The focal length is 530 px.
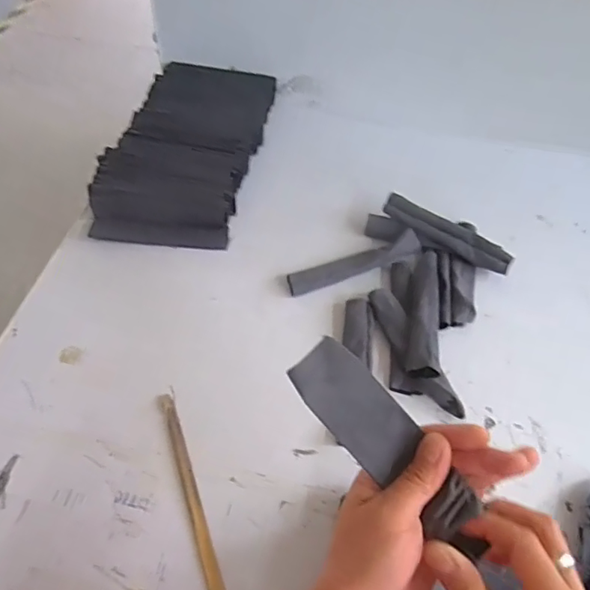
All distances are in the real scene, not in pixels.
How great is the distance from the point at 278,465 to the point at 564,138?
696 mm

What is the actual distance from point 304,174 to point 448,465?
0.63 metres

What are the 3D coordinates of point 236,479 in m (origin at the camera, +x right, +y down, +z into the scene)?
(-0.060, 0.190, 0.550)

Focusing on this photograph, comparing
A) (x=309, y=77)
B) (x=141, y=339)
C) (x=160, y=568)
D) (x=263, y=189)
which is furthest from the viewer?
(x=309, y=77)

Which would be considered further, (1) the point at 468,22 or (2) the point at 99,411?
(1) the point at 468,22

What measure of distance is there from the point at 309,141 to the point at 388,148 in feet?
0.46

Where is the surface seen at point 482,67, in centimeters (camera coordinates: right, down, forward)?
(31.5, -38.2, 89.8)

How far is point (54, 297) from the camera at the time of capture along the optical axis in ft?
2.19

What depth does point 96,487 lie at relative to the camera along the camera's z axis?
536mm

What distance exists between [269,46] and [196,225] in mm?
396

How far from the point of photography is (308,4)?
882 millimetres

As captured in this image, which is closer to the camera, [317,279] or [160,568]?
[160,568]

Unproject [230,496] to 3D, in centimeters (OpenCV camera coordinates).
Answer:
(-6.4, 20.2, 53.8)

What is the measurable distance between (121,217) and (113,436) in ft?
1.03

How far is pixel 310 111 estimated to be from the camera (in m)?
0.93

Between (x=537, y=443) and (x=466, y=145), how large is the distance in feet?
1.77

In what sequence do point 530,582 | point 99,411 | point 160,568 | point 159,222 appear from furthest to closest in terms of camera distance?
point 159,222
point 99,411
point 160,568
point 530,582

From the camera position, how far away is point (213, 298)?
716 mm

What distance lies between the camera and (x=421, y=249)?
739 millimetres

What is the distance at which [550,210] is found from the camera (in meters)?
0.80

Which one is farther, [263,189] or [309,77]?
[309,77]

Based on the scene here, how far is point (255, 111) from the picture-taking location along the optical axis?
0.90 m

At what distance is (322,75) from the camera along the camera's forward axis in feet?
3.11
